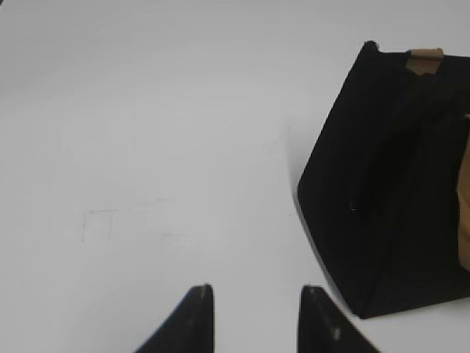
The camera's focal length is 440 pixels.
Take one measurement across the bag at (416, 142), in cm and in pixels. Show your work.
Physical size ≈ 20.8 cm
Edges: (416, 50), (416, 308)
Size in the image = 308 - 50 = 258 px
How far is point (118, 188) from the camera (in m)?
0.461
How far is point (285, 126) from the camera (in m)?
0.541
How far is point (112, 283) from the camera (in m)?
0.386
